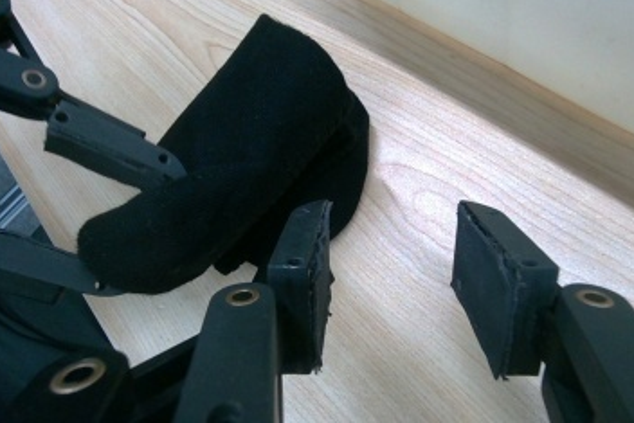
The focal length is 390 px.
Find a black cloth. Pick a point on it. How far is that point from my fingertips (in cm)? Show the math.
Where the fingertips would meet: pixel (390, 229), depth ≈ 11.2 cm
Black cloth: pixel (265, 139), depth ≈ 12.7 cm
Forward = object depth − fingertip depth = 12.7 − 11.2 = 1.5 cm
Right of the fingertips ≈ -3.9 cm
Down from the fingertips ≈ -2.8 cm
Distance = √(forward² + right² + down²) = √(1.5² + (-3.9)² + (-2.8)²) = 5.0 cm
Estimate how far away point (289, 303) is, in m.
0.07
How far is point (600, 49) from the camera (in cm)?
11.5
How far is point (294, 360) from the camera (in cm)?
7.6
